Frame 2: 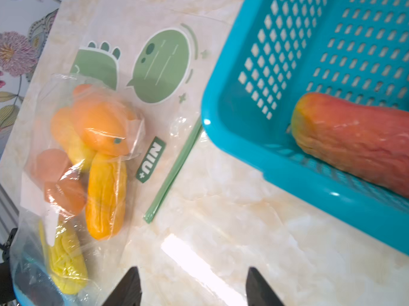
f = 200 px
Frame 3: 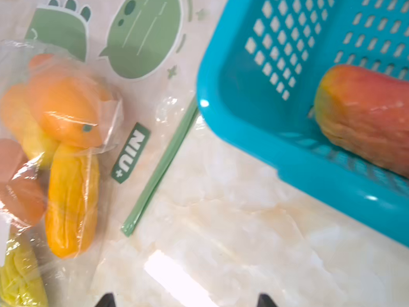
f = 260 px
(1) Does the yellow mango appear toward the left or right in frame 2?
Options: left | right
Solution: left
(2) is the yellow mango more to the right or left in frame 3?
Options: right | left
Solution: left
